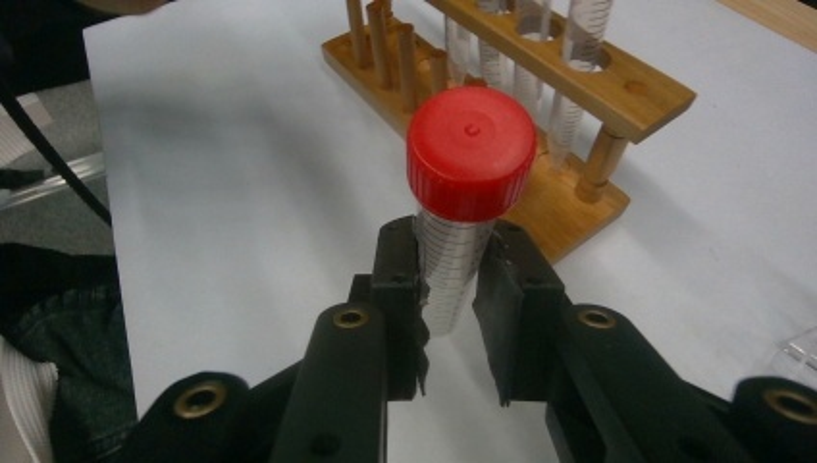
gripper opening for the red cap at x=473, y=132: 1.7 centimetres
farther of the wooden rack at x=382, y=56 and the red cap at x=473, y=132: the wooden rack
straight-line distance the red cap at x=473, y=132 to the wooden rack at x=382, y=56: 23.6 centimetres
